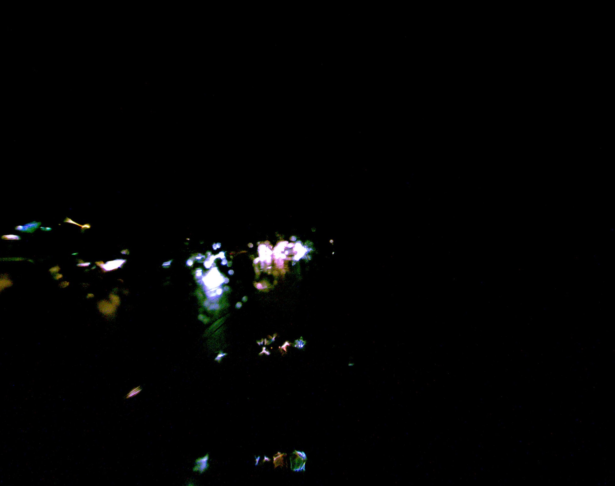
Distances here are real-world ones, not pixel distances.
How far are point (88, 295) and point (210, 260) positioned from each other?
10.5 metres

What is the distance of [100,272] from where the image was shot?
10.4 metres

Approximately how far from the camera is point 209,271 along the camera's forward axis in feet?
55.3

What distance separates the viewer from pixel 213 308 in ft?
21.4

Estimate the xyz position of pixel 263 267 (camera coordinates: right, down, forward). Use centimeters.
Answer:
(-335, 179, 1915)

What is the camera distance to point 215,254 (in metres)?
21.0

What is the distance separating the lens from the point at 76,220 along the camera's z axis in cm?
4090

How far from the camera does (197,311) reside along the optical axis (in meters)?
6.19

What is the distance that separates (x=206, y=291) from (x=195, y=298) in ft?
3.45

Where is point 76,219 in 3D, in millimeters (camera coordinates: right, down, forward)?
(-37183, -3679, 40818)

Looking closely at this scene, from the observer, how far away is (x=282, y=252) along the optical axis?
59339 mm

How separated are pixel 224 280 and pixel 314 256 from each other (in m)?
28.9

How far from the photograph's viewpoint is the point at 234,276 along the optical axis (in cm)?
1399

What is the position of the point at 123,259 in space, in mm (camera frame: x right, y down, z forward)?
(-7970, 699, 10979)

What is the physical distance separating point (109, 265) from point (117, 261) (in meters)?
0.32

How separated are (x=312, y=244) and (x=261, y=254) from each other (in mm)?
8968

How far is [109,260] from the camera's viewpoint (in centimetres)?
1049

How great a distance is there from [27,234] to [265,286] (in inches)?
1184
